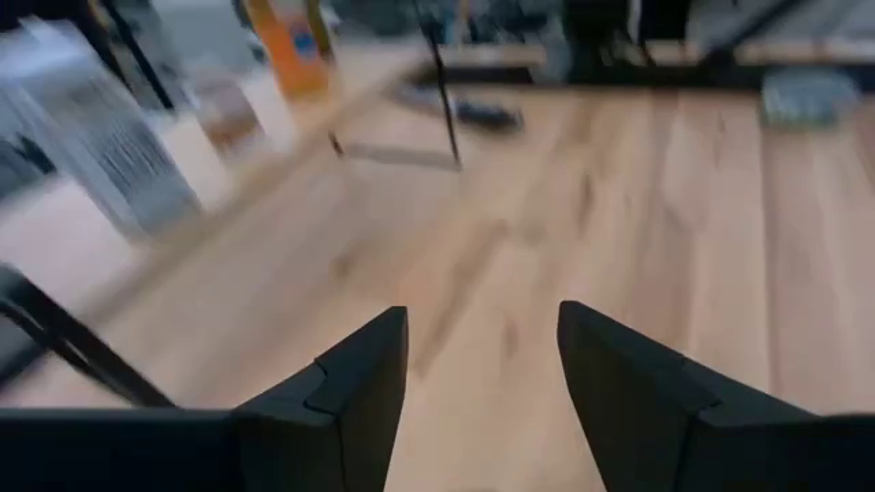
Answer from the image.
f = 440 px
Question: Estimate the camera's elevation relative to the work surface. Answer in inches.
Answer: 11 inches.

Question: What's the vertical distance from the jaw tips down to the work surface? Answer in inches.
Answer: 8 inches.

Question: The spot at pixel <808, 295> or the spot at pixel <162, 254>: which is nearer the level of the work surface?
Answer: The spot at pixel <808, 295>.

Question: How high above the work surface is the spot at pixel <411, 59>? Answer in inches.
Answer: 6 inches.

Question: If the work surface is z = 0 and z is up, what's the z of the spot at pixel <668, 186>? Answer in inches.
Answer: 0 inches.

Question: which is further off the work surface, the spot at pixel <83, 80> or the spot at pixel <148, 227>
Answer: The spot at pixel <83, 80>.

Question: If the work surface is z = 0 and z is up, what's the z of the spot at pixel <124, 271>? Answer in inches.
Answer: 6 inches.

